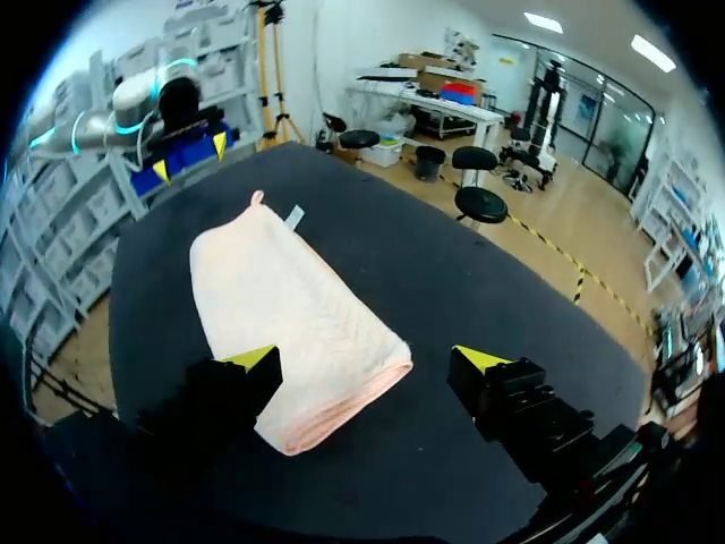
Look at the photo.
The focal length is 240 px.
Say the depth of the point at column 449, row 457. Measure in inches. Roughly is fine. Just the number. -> 7
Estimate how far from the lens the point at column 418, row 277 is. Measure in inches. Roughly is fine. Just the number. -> 13
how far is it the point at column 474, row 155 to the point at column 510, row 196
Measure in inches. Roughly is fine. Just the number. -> 39
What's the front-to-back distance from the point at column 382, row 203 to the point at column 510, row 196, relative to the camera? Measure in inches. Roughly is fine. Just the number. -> 51
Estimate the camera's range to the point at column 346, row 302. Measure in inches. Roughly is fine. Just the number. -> 11
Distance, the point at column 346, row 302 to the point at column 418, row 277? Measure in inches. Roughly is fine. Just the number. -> 4
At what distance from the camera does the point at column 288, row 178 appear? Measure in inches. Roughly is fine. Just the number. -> 21
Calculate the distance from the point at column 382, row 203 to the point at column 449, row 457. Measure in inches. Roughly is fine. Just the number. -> 17
